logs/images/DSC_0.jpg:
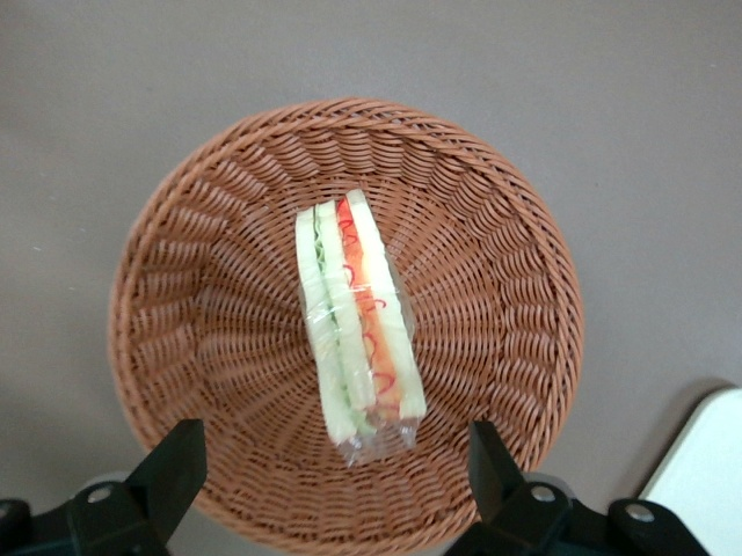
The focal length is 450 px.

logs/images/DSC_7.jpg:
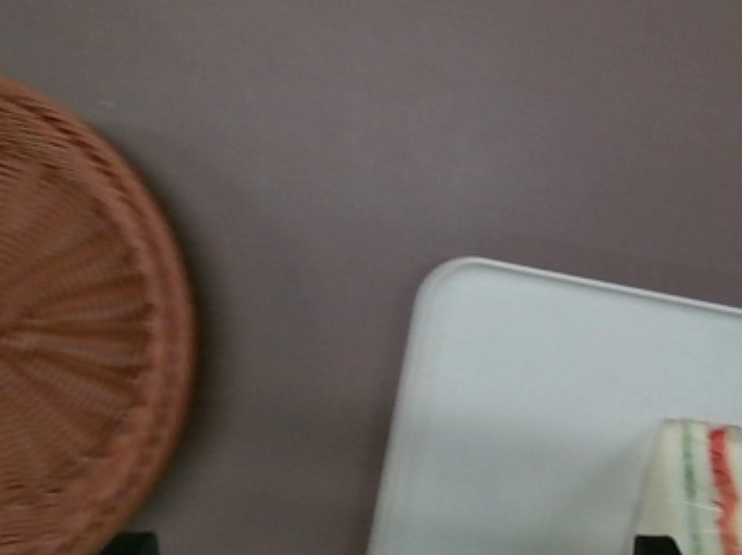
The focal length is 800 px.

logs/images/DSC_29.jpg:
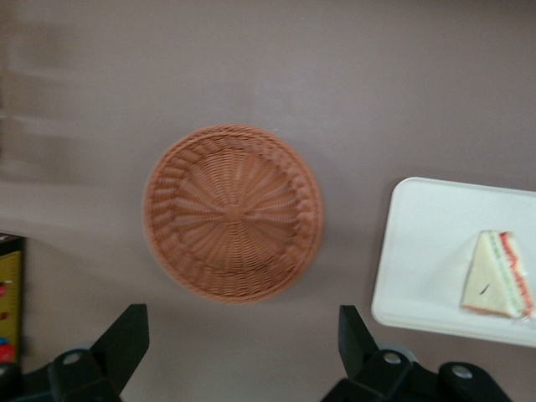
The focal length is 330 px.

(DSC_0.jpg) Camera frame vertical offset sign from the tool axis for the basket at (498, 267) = Up.
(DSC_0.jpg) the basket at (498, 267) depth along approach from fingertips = 6.0 inches.
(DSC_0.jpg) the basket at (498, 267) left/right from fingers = Right: 3.9 inches.
